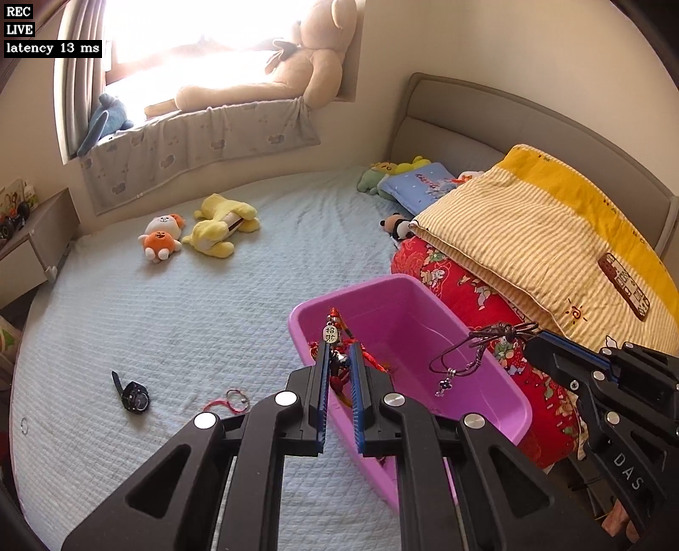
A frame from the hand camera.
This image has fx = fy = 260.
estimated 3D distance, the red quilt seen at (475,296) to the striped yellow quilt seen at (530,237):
0.158 m
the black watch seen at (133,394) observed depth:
0.359 m
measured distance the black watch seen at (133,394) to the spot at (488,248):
0.732 m
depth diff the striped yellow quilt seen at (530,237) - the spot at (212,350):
-0.135 m
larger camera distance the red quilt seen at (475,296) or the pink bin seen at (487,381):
the red quilt
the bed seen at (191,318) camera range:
0.566 m
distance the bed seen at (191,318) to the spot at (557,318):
0.747 m
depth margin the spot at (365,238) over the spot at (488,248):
0.461 m
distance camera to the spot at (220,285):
0.653 m
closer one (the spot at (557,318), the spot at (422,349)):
the spot at (557,318)
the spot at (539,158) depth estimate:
0.493 m
